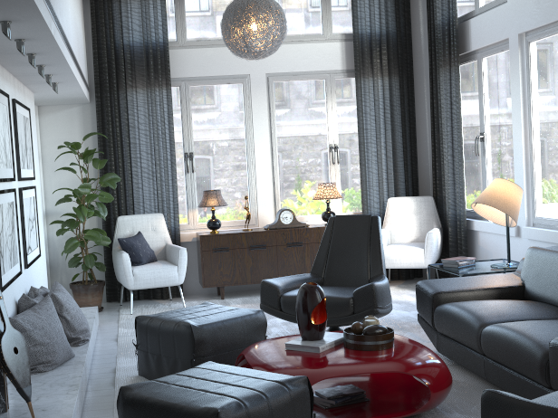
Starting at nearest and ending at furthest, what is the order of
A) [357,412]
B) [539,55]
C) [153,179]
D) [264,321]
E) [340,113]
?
[357,412], [264,321], [539,55], [153,179], [340,113]

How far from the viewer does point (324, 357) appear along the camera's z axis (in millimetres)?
3720

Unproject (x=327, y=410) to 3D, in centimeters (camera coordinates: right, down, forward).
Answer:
(23, 97, 387)

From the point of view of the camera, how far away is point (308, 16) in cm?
783

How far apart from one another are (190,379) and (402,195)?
16.6ft

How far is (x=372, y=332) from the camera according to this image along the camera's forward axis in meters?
3.81

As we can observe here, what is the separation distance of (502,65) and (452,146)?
3.04 feet

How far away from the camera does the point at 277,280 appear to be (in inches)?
212

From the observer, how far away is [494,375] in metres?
4.06

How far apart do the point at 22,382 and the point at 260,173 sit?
459 centimetres

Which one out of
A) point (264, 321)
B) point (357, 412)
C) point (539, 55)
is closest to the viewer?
point (357, 412)

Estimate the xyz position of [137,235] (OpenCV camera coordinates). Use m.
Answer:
(-1.27, 0.24, 7.10)

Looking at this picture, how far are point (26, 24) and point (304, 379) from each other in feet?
6.37

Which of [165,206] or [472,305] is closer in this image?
[472,305]

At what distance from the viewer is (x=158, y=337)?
4469 mm

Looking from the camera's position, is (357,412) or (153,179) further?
(153,179)

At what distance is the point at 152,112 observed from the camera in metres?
7.41

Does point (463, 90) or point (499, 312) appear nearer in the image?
point (499, 312)

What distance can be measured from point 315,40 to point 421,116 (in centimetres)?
129

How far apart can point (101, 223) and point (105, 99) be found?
1.17 meters

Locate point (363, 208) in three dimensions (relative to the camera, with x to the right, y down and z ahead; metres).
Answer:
(0.81, 0.00, 7.85)

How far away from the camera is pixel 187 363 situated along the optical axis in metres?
4.31

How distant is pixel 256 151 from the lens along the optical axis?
777 centimetres
